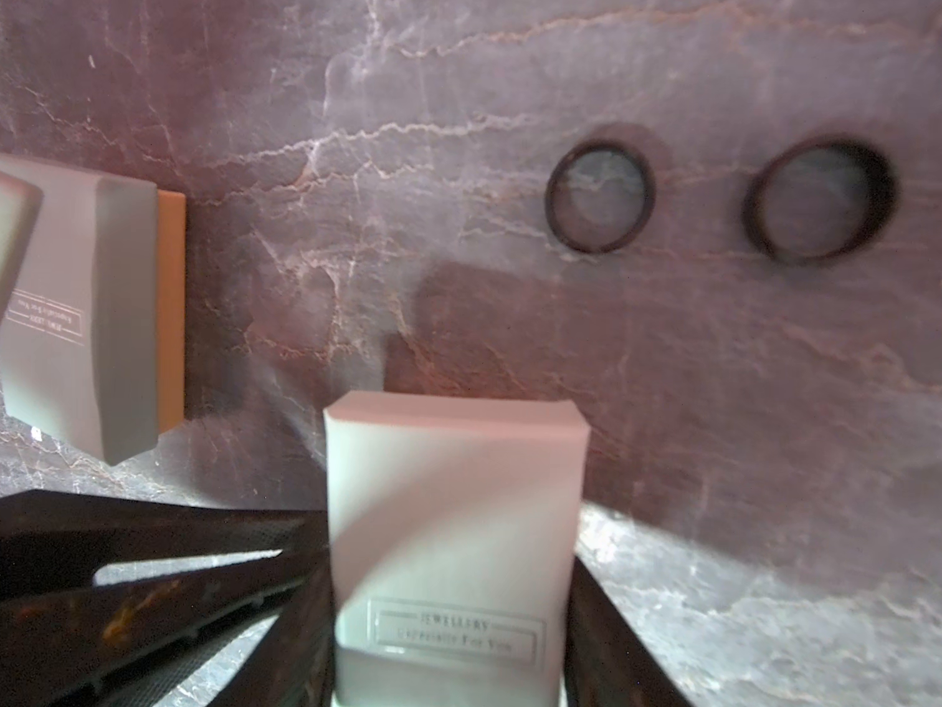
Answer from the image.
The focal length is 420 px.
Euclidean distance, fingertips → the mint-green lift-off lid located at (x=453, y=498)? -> roughly 28 millimeters
